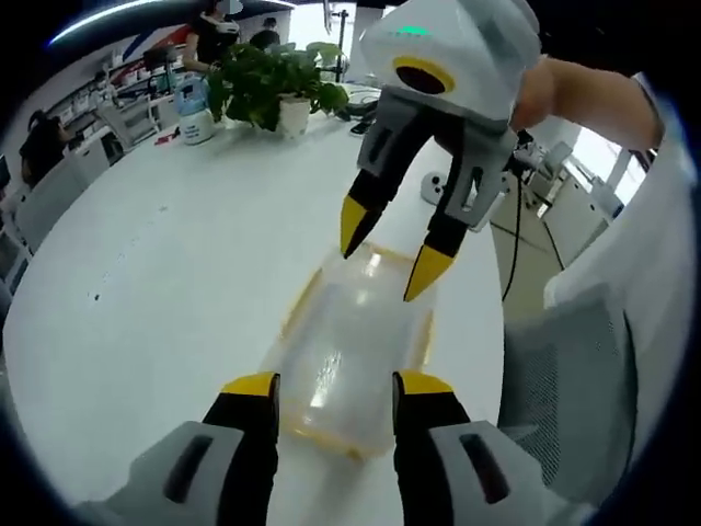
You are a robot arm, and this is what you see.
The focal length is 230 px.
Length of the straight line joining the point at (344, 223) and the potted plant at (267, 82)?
roughly 17.2 inches
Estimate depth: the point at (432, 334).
roughly 10.0 inches
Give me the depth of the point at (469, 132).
roughly 4.1 inches
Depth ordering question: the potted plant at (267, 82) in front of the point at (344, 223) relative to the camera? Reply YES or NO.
NO
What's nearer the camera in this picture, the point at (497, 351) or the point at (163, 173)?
the point at (497, 351)
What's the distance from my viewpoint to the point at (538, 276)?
roughly 56.5 inches
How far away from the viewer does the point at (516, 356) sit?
roughly 9.4 inches
